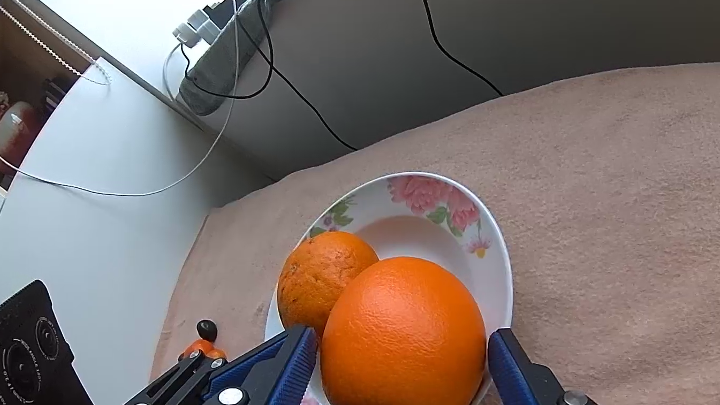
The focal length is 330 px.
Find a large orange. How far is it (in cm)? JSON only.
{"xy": [403, 343], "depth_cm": 10.1}
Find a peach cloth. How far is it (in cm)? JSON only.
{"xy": [656, 205], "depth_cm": 13.2}
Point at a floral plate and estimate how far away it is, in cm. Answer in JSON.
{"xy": [421, 215], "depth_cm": 20.1}
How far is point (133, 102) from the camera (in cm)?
41.3
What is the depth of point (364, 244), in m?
0.190
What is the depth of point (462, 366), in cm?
10.4
